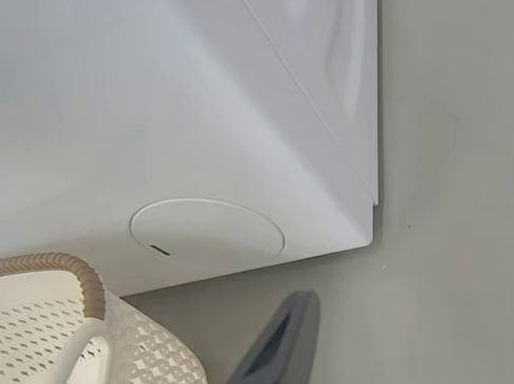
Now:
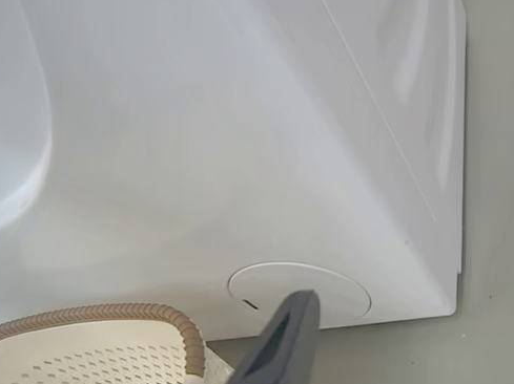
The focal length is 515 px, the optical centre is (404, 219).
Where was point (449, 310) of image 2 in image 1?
[366, 241]
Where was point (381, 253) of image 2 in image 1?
[281, 182]
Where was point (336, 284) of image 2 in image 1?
[245, 220]
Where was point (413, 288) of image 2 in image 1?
[328, 224]
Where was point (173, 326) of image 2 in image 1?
[71, 273]
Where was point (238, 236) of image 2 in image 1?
[126, 174]
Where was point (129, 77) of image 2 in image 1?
out of view
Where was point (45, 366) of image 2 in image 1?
out of view
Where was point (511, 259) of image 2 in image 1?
[428, 187]
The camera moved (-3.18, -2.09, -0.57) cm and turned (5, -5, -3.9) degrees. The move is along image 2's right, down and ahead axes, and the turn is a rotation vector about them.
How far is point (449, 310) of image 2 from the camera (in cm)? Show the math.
Match in image 1: (366, 241)
Lens distortion: small
With the camera's turn undone = (366, 241) rotated by (-5, 5, 3.9) degrees = (408, 285)
Shift in x = 408 - 449 = -41 px
Pixels from centre = 408 - 404 = 4 px
Depth = (focal length · move right - pixels from centre · move ahead) / shift = (515 · (-3.18) - 4 · (-0.57)) / (-41) = (-1637.7 - (-2.28)) / (-41) = -1635.42 / (-41) = 39.9 cm
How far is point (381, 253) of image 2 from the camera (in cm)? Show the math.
Match in image 1: (281, 182)
Lens distortion: small
With the camera's turn undone = (281, 182) rotated by (-5, 5, 3.9) degrees = (329, 221)
Shift in x = 329 - 381 = -52 px
Pixels from centre = 329 - 404 = -75 px
Depth = (focal length · move right - pixels from centre · move ahead) / shift = (515 · (-3.18) - (-75) · (-0.57)) / (-52) = (-1637.7 - 42.75) / (-52) = -1680.45 / (-52) = 32.3 cm
